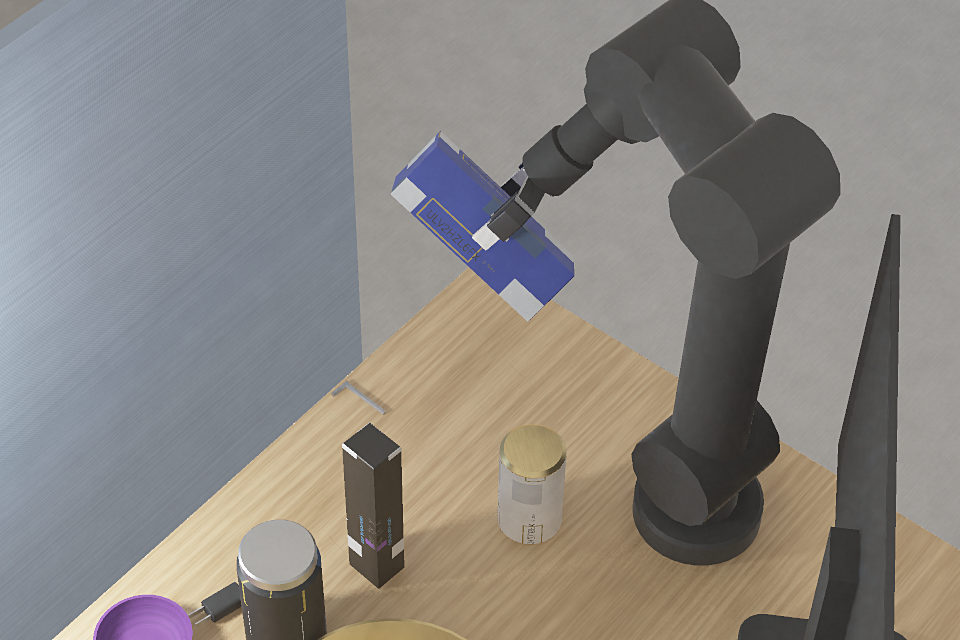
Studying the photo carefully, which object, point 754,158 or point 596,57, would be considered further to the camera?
point 596,57

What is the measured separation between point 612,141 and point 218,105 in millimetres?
433

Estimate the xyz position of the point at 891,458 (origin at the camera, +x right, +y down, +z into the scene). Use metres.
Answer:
(0.331, 0.111, 1.696)

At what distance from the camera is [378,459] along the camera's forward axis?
1.96 meters

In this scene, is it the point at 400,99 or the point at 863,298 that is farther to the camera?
the point at 400,99

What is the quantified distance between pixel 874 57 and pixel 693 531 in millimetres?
1694

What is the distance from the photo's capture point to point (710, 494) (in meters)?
2.03

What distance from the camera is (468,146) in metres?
3.46

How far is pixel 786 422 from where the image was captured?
121.65 inches

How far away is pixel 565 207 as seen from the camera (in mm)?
3368

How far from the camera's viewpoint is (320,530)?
2.15m

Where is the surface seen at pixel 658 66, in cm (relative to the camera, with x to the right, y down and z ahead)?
(16.4, -23.3, 194.1)

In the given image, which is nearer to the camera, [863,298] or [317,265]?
[317,265]

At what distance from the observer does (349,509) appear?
2.05m

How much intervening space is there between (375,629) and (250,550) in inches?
6.36

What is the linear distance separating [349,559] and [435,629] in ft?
0.46

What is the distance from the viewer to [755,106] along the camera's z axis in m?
3.52

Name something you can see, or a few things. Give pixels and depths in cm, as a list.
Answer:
- box (465, 210): 211.0 cm
